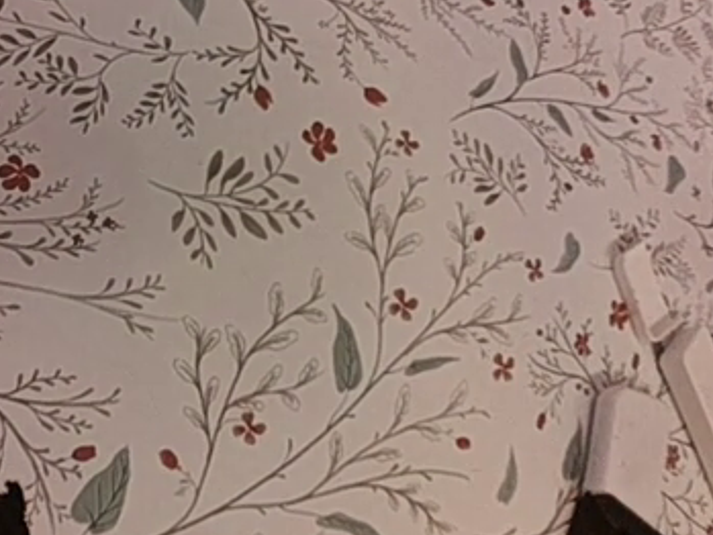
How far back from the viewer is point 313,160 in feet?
0.959

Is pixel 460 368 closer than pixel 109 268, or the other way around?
pixel 109 268

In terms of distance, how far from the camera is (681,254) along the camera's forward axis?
41.6 cm

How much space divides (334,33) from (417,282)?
12.1 cm

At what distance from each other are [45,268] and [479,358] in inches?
7.57

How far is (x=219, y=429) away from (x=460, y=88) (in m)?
0.205

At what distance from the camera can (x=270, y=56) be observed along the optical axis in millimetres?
292

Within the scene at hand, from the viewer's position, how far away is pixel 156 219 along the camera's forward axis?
0.833 feet

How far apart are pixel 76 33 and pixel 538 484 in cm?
29.0

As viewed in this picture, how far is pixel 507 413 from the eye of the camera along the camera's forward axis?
32.1 cm

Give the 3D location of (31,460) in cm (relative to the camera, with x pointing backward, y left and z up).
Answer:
(-21.5, 10.9, -6.9)

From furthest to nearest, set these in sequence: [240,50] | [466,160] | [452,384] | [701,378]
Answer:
[701,378], [466,160], [452,384], [240,50]

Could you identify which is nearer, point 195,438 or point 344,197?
point 195,438

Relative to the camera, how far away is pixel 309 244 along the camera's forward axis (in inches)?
11.21

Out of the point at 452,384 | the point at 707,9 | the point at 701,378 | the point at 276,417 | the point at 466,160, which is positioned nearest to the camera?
the point at 276,417

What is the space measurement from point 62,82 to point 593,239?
0.282 metres

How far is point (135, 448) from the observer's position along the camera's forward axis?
0.235 m

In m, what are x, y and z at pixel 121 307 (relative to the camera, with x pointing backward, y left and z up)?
(-0.242, 0.084, -0.015)

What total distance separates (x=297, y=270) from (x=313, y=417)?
0.059 m

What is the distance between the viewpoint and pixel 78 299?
0.234 metres

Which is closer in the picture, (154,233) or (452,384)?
(154,233)

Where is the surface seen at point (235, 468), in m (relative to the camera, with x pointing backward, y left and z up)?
(-0.252, 0.044, -0.076)

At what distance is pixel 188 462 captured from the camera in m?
0.244
